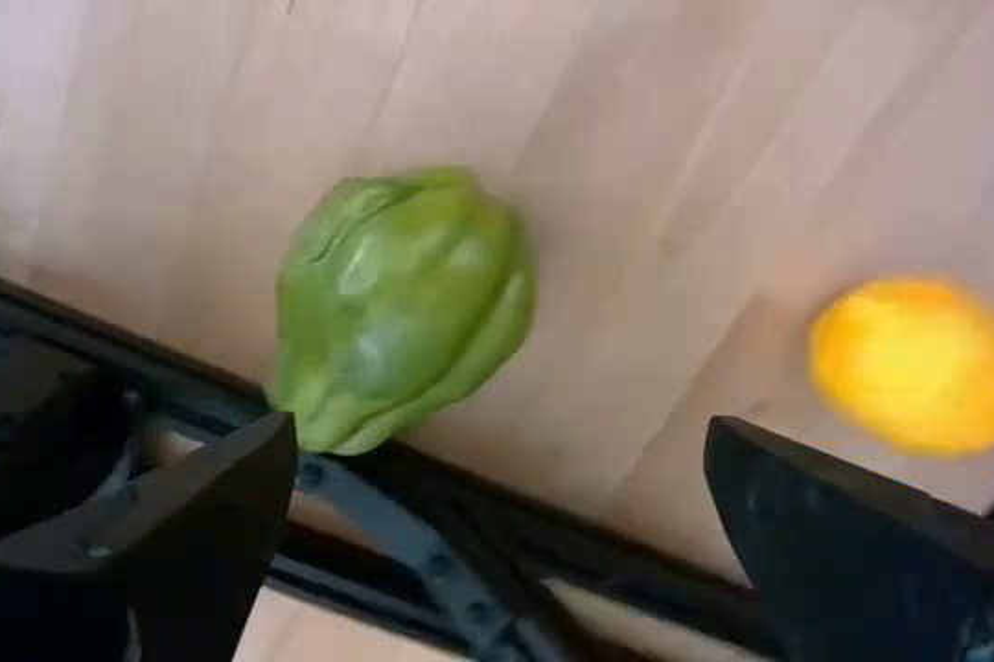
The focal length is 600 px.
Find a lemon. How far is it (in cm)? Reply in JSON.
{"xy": [919, 361], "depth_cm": 17.4}
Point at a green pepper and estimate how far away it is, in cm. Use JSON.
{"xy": [405, 304], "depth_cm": 15.8}
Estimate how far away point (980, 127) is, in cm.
18.6
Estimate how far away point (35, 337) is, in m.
0.202
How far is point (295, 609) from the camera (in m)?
0.259
